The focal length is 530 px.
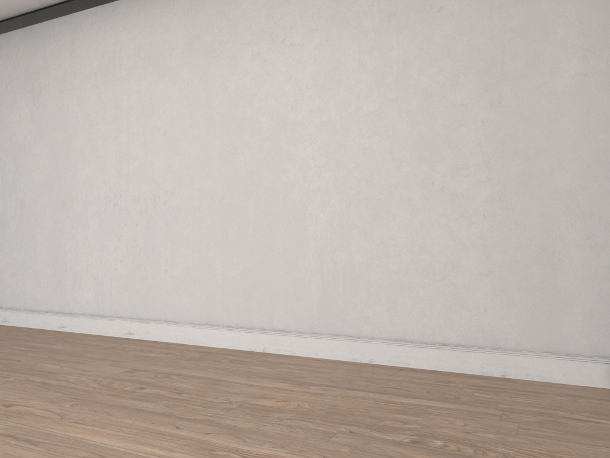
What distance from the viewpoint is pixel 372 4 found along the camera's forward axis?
2973mm

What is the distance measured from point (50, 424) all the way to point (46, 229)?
8.39ft

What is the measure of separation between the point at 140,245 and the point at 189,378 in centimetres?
139

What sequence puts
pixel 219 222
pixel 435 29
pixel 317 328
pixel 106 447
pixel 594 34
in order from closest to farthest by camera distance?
pixel 106 447 → pixel 594 34 → pixel 435 29 → pixel 317 328 → pixel 219 222

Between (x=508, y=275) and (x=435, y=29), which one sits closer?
(x=508, y=275)

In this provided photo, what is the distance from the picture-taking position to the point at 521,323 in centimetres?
261

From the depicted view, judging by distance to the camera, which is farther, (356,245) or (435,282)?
(356,245)

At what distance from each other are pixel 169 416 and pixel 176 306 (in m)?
1.56

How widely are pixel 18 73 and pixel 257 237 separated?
2.69 metres

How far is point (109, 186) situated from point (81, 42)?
3.77 ft

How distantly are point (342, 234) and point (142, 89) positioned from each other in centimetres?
185

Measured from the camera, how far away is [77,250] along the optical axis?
4.04 m

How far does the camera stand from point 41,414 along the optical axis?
2.12 meters

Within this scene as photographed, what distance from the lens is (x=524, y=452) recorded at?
171cm

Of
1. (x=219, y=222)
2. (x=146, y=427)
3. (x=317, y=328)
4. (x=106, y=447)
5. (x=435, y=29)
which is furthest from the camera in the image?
(x=219, y=222)

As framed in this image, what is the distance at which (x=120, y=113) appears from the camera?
3843 mm

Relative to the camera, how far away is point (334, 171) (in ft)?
10.1

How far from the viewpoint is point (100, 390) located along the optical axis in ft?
8.05

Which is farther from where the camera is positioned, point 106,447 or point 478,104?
point 478,104

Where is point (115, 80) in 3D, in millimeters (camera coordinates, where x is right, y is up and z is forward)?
(-1385, 1121, 3867)

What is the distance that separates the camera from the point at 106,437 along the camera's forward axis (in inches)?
73.8

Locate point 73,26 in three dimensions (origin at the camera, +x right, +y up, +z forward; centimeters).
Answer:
(-178, 159, 407)

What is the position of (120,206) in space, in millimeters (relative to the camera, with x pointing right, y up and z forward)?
(-1345, 196, 3841)
